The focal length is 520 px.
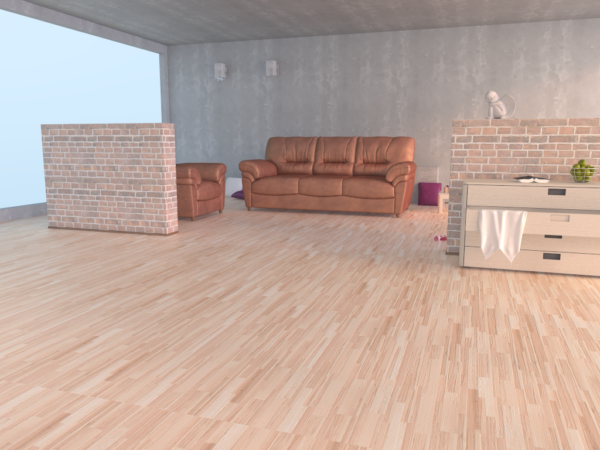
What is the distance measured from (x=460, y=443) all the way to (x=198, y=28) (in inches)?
275

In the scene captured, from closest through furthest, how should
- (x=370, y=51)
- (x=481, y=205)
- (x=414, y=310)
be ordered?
1. (x=414, y=310)
2. (x=481, y=205)
3. (x=370, y=51)

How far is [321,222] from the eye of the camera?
5.76 meters

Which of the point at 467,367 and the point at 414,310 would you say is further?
the point at 414,310

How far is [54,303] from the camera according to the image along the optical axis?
113 inches

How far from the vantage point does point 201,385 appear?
6.26 ft

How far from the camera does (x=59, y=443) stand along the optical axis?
60.6 inches

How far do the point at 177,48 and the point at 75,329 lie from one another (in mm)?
7088

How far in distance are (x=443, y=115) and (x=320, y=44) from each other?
2.14 metres

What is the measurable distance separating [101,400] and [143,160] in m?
3.43

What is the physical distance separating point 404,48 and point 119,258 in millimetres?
5328

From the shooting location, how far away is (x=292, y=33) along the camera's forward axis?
7.64 m

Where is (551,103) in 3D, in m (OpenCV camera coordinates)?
(3.39, -1.64, 7.00)

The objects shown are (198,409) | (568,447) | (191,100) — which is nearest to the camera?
(568,447)

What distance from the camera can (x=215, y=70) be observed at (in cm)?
827

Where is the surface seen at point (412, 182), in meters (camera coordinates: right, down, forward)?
(1.45, -0.55, 6.69)

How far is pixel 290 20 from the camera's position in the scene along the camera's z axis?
6870mm

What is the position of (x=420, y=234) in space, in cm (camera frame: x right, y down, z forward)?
(118, 9, 507)

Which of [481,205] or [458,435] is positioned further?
[481,205]

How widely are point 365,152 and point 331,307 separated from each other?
14.2 ft

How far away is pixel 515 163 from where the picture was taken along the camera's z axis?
3.89m

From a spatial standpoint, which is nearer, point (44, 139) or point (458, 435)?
point (458, 435)

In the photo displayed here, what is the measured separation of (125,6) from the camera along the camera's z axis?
20.2 ft
